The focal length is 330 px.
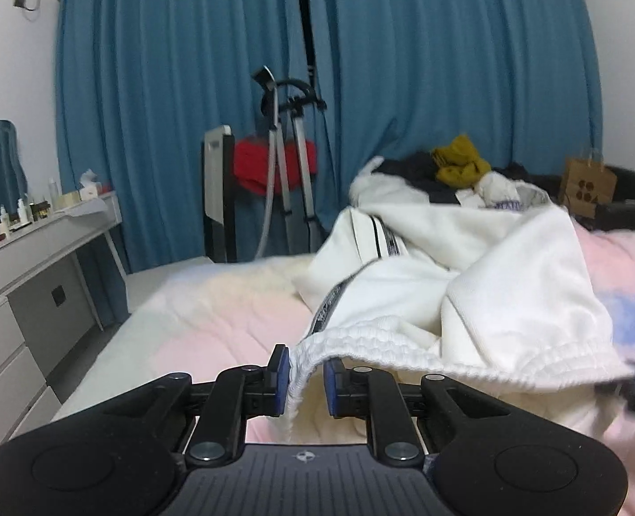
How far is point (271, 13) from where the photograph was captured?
126.1 centimetres

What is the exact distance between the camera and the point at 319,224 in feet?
4.619

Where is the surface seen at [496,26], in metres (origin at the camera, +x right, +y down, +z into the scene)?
(0.959, -1.246, 1.260)

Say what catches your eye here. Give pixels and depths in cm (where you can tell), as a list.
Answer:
- garment steamer (303, 165): 130.5 cm
- grey dresser (13, 276)
- white garment (458, 285)
- brown paper bag (586, 183): 128.4 cm

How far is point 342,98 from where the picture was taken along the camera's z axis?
1.426m

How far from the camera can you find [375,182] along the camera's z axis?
1311 millimetres

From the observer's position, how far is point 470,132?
148.3 centimetres

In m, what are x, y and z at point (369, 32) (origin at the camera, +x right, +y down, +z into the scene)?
(0.253, -1.078, 1.305)

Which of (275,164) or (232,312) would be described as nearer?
(232,312)

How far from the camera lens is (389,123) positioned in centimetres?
146.7

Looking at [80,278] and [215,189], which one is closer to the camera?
[215,189]

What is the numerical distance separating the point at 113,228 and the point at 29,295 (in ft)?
1.939

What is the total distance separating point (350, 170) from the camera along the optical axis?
1541 millimetres

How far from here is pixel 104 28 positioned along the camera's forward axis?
1175 mm

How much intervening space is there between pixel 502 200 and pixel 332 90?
89.3cm

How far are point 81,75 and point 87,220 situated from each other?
87.9cm

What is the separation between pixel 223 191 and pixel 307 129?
0.579 meters

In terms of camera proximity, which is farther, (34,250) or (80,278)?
(80,278)
